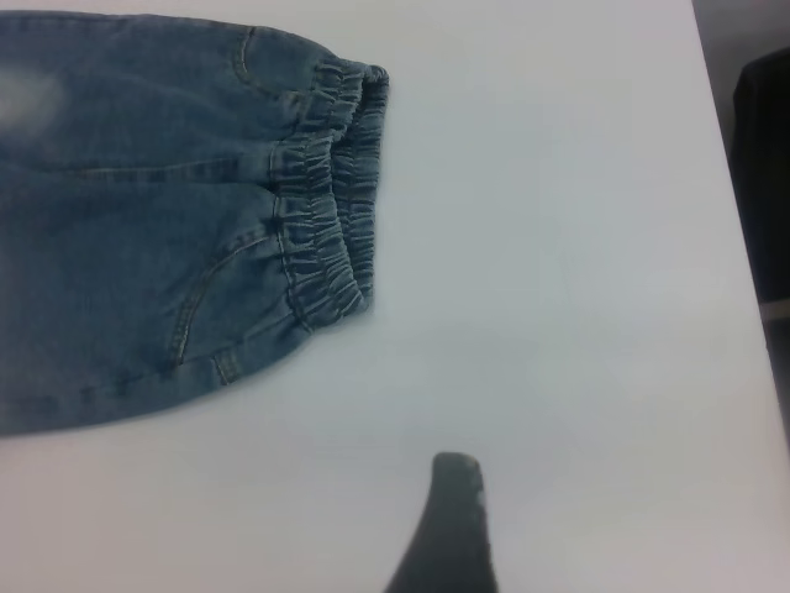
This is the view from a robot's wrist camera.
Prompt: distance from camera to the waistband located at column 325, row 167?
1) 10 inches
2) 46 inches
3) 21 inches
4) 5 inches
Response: 3)

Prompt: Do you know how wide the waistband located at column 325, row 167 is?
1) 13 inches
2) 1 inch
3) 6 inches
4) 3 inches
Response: 4)

